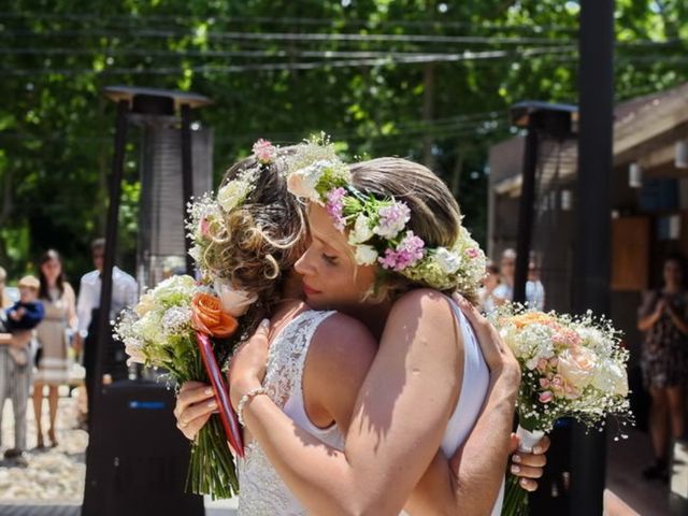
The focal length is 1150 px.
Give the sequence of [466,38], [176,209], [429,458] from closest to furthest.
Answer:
[429,458] < [176,209] < [466,38]

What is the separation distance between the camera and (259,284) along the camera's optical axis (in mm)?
2572

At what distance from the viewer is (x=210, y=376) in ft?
8.47

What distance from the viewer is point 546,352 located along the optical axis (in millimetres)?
2686

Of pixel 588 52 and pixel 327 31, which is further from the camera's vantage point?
pixel 327 31

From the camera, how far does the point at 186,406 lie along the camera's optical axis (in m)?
2.63

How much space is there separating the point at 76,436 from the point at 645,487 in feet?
20.4

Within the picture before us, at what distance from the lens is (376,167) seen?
92.9 inches

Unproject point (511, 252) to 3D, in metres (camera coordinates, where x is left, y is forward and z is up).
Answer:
(-1.67, 11.47, 0.06)

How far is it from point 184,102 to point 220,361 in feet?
15.2

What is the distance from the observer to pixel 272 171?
2723 millimetres

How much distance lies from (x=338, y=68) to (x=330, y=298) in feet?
85.6

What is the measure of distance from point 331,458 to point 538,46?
27.6 m

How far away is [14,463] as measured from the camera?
10133 mm

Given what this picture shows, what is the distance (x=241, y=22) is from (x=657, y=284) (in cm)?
1520

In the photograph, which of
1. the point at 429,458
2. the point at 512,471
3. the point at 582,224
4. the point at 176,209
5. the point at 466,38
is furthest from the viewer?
the point at 466,38

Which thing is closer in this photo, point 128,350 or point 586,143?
point 128,350

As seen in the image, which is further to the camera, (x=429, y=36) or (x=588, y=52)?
(x=429, y=36)

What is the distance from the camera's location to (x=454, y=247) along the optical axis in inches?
93.0

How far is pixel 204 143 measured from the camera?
7586 mm

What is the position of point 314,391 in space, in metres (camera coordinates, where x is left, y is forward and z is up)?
(0.06, 2.16, -0.25)

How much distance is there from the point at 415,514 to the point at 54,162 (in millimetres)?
28237

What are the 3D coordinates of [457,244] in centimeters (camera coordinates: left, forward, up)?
(-24, 240, 3)
